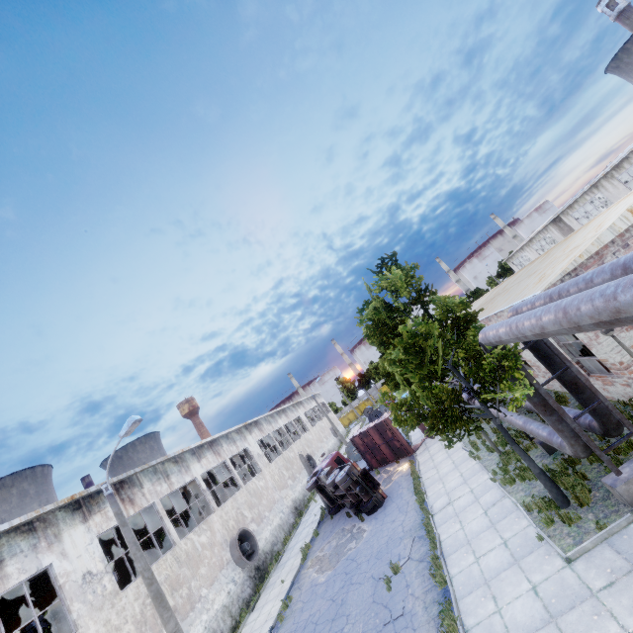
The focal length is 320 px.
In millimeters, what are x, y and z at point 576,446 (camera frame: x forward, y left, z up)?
(8742, -7171, -3592)

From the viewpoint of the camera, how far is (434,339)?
9273 millimetres

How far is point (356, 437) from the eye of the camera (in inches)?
1052

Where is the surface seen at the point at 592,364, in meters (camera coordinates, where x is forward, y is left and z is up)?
(13.39, -11.70, -2.03)

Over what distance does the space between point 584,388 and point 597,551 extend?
3.85 meters

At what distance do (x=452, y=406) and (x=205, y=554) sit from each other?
58.6ft

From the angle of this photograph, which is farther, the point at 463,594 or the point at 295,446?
the point at 295,446

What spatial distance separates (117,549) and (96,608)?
25898 millimetres

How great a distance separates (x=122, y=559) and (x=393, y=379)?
3358 centimetres

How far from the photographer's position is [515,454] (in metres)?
12.8

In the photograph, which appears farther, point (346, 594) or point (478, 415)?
point (346, 594)

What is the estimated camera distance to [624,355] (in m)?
10.4

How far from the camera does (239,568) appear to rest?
65.4 ft

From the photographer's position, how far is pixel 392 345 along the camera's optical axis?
437 inches

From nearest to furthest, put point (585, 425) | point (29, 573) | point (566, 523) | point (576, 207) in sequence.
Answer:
point (566, 523) → point (585, 425) → point (29, 573) → point (576, 207)

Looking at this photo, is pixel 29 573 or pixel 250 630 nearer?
pixel 29 573

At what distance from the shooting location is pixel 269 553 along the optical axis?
23.0 metres

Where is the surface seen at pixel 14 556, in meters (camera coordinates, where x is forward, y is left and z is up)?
(11.84, 11.30, -8.97)

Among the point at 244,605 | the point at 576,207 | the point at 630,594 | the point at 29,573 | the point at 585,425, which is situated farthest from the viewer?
the point at 576,207

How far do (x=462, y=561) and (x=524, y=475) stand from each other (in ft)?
12.2

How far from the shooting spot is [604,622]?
6.04m

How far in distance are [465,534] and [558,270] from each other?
1003 cm

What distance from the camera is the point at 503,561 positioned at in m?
8.96
